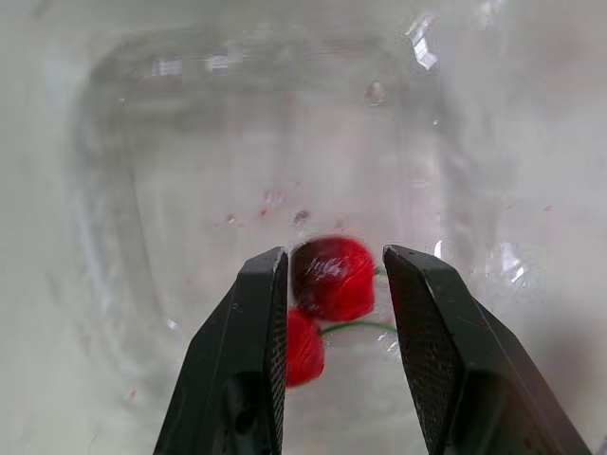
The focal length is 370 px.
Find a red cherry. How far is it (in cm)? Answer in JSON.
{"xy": [332, 267], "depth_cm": 11.3}
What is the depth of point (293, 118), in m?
0.131
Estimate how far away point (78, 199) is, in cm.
12.8
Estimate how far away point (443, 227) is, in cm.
14.2
